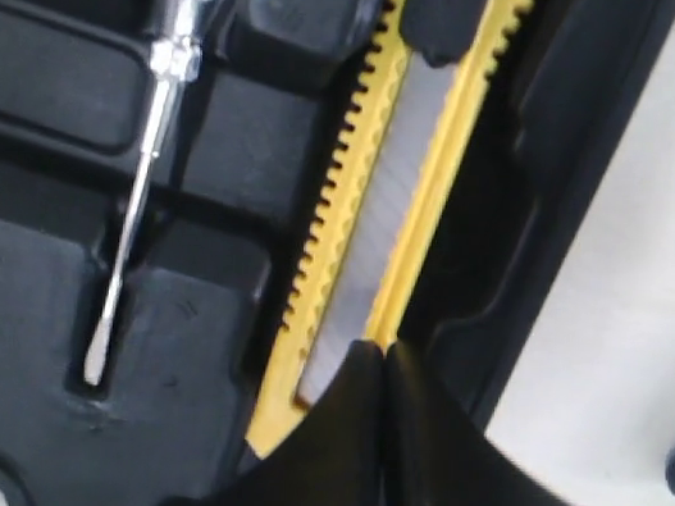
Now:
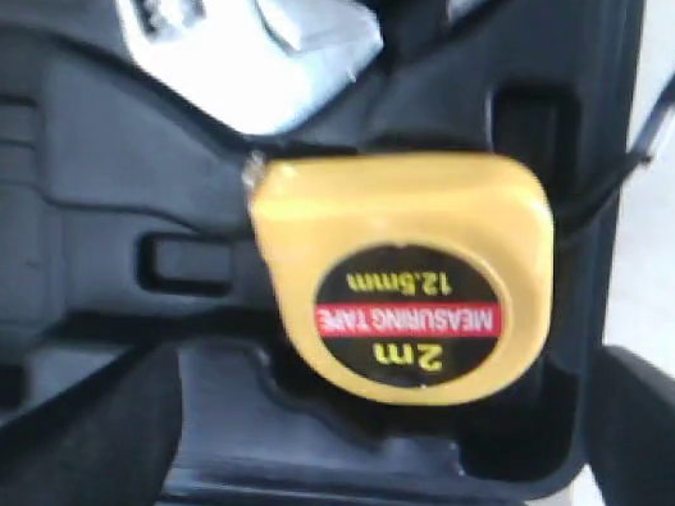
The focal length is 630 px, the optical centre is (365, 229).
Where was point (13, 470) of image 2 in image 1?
on the gripper
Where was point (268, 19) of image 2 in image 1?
out of view
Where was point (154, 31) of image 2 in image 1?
out of view
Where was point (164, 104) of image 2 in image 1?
out of view
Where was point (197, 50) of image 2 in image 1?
out of view
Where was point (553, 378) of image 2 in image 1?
on the gripper
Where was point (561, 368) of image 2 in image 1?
on the gripper
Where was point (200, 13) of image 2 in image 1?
out of view
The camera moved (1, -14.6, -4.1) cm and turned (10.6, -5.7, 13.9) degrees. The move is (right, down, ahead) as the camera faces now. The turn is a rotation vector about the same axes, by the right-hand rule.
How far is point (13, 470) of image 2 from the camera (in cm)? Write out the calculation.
Match in image 1: it moves with the camera, so can't triangulate
Depth ≈ 7.1 cm
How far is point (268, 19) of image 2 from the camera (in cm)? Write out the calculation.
Match in image 1: out of view, so can't triangulate
Depth ≈ 13.3 cm
